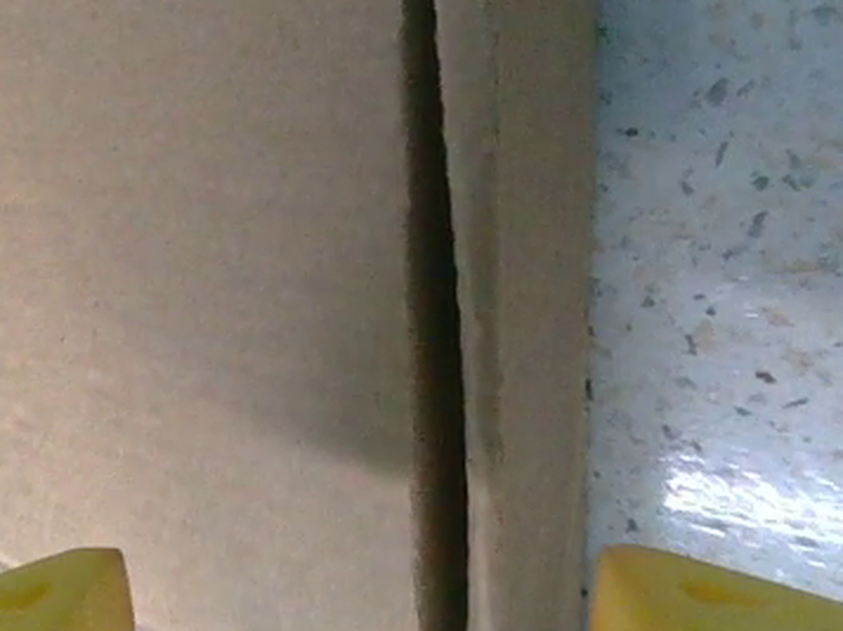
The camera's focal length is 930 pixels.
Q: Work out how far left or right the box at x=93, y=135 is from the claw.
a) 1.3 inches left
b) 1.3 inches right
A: a) 1.3 inches left
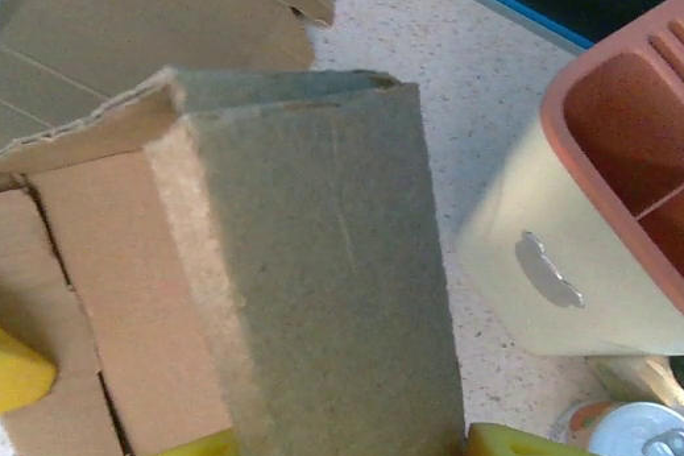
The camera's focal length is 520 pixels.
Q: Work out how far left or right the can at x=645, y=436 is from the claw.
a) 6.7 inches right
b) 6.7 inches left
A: a) 6.7 inches right
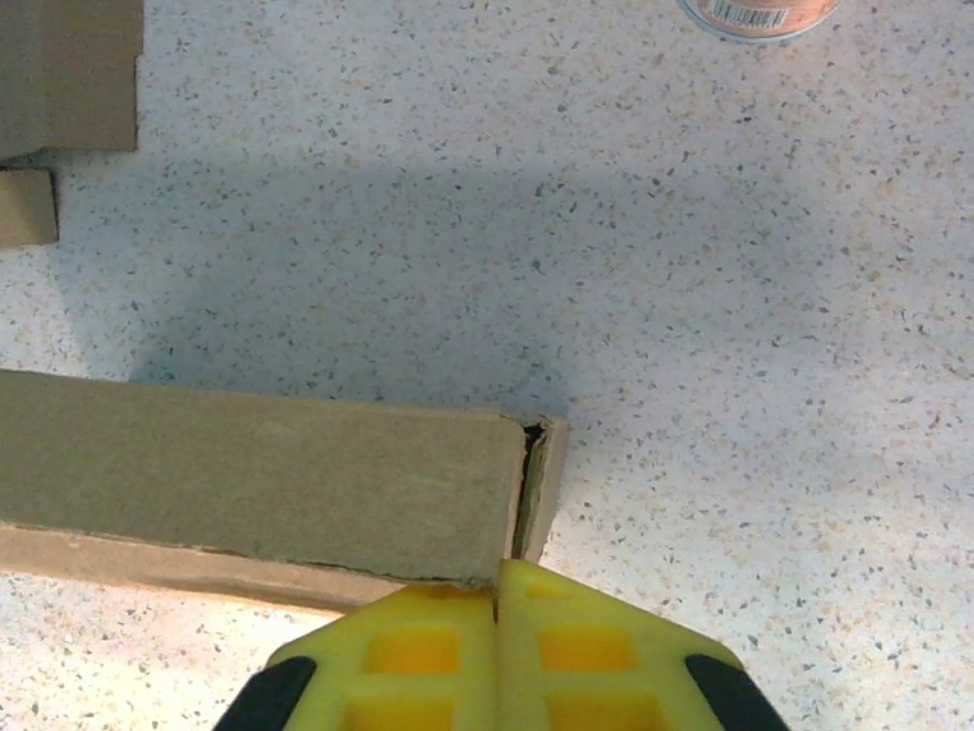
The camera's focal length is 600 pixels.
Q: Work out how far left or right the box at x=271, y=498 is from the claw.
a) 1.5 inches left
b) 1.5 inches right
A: a) 1.5 inches left
